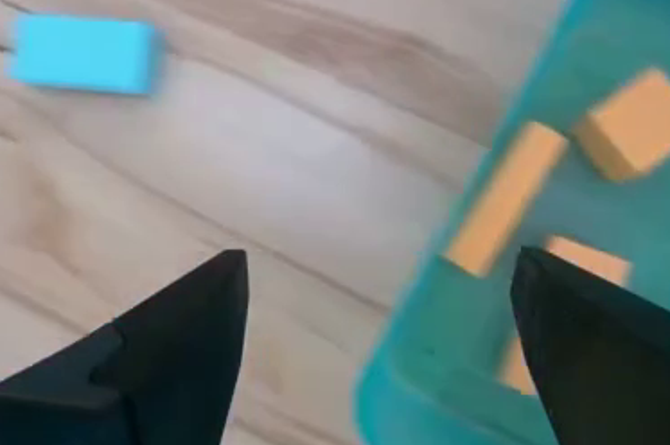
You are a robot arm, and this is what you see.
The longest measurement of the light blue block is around 7 centimeters.
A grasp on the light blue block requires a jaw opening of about 3 centimeters.
